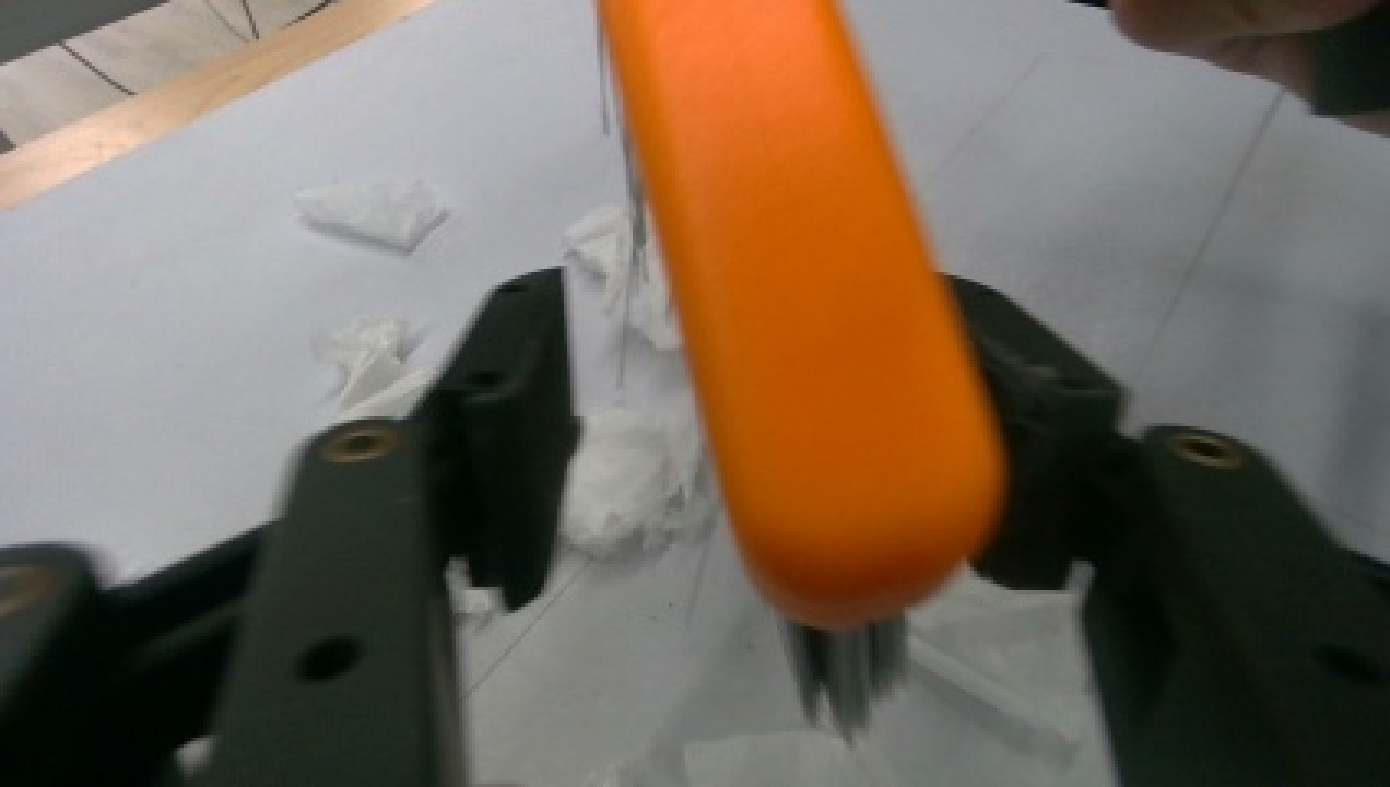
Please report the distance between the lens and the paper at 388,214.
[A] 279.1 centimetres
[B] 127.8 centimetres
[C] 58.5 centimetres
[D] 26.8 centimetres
D
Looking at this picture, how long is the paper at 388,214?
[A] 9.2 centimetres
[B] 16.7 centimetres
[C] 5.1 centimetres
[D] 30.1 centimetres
C
